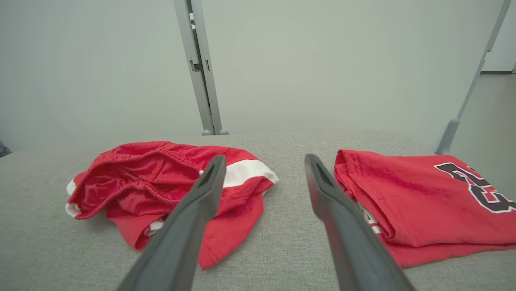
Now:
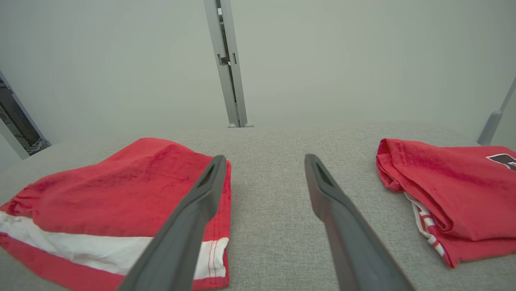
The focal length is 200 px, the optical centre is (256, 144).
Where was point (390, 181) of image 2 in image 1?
[345, 190]
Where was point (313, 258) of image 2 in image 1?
[267, 269]
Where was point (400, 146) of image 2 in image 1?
[354, 157]
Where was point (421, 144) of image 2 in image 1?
[373, 155]
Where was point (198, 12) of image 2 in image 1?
[170, 17]
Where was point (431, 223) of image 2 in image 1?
[378, 231]
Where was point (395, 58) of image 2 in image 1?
[361, 69]
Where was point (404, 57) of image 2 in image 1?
[369, 68]
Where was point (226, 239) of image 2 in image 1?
hidden
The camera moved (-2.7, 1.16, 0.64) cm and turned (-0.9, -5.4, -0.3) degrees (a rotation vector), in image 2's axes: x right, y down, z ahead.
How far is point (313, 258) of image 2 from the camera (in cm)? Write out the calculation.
Same point in image 1: (267, 269)
Lens distortion: small
Corrected for the turn = (267, 269) rotated by (0.9, 5.4, 0.3) degrees = (285, 266)
Shift in x = 285 - 313 = -28 px
Pixels from centre = 285 - 256 = 29 px
Depth = (focal length * move right - pixels from centre * move ahead) / shift = (200 * (-2.7) - 29 * 0.64) / (-28) = (-540 - 18.56) / (-28) = -558.56 / (-28) = 19.9 cm
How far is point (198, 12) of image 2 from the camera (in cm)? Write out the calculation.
Same point in image 1: (170, 17)
Lens distortion: small
Corrected for the turn = (170, 17) rotated by (0.9, 5.4, 0.3) degrees = (191, 17)
Shift in x = 191 - 198 = -7 px, too small to triangulate
Depth ≈ 63.5 cm
